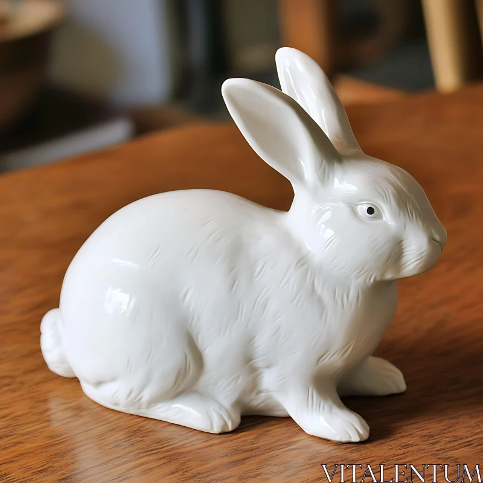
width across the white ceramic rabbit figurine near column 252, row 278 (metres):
0.151
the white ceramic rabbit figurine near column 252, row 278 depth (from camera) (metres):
0.465
